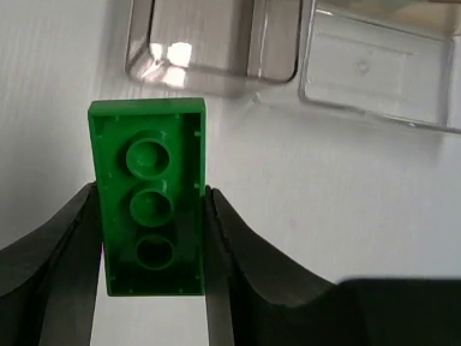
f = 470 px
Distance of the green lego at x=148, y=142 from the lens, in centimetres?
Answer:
Roughly 12.9 cm.
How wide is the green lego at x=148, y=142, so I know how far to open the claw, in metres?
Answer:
Roughly 0.030 m.
